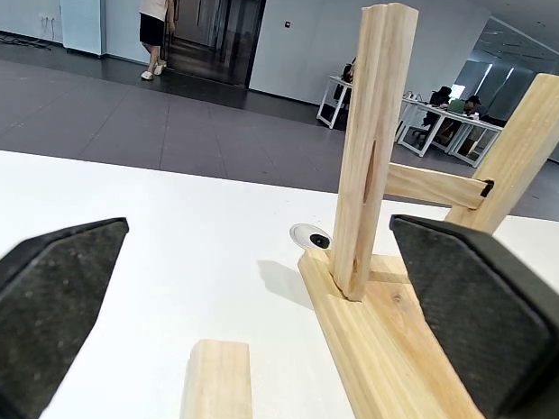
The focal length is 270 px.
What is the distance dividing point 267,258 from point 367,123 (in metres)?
0.173

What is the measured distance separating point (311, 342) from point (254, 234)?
15.0 centimetres

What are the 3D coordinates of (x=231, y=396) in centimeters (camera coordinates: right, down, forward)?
(-2.9, 11.4, 16.3)

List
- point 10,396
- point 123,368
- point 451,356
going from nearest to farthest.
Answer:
point 10,396 < point 451,356 < point 123,368

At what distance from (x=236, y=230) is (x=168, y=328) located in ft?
0.497

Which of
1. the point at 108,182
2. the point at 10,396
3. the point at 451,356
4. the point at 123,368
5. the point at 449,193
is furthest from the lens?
the point at 108,182

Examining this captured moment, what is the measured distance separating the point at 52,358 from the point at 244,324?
17.6 centimetres

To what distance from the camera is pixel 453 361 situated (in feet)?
0.213

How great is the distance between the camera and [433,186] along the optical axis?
0.233m

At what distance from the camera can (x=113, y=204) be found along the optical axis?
1.029 feet

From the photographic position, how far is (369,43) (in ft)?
0.631

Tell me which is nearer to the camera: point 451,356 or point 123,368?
point 451,356

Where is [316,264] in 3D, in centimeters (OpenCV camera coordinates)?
(3.8, 5.7, 28.2)

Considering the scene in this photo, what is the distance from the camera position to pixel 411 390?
0.612 feet

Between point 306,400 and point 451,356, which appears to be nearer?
point 451,356

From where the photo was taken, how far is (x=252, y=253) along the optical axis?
0.303 m

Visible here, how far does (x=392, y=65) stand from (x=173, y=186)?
307 mm

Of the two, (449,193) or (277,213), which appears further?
(277,213)

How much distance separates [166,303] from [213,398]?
87 millimetres

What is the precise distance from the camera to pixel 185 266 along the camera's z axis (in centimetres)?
26.1

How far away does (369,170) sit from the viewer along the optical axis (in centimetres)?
21.1

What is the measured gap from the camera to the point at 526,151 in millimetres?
231

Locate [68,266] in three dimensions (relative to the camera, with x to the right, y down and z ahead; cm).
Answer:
(-5.1, 1.4, 6.6)
